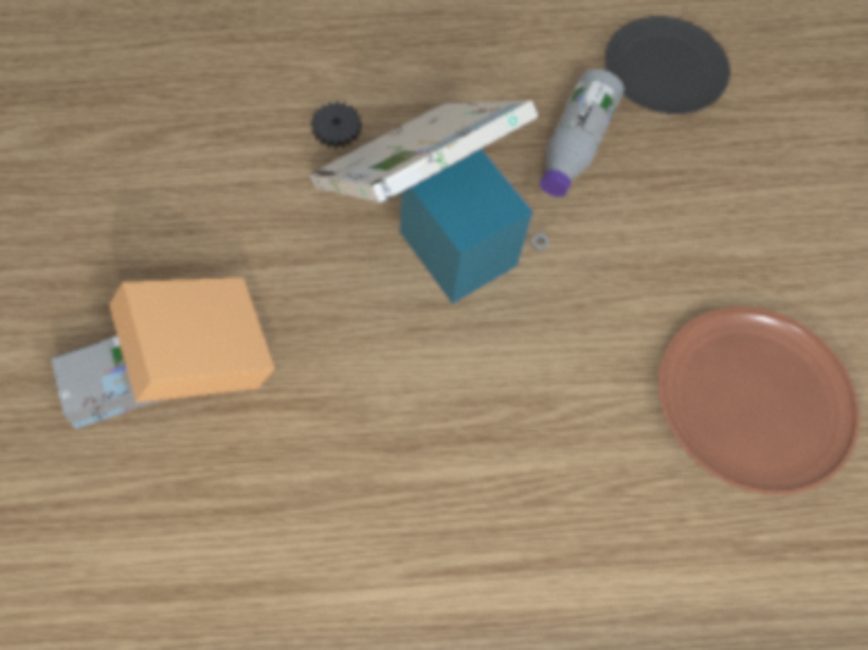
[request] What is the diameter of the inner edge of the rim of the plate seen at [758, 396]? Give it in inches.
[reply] approximately 7.0 in
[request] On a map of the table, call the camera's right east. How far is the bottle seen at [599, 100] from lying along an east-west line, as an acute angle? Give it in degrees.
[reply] approximately 65°
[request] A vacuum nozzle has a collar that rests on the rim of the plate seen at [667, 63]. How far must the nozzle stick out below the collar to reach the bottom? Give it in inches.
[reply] approximately 0.3 in
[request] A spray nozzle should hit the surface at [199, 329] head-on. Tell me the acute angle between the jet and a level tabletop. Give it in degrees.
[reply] approximately 58°
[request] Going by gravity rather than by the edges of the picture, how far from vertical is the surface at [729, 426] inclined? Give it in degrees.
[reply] approximately 90°
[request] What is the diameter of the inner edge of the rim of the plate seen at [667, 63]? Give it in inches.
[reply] approximately 5.3 in
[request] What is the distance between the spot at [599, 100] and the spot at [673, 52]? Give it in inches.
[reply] approximately 6.0 in
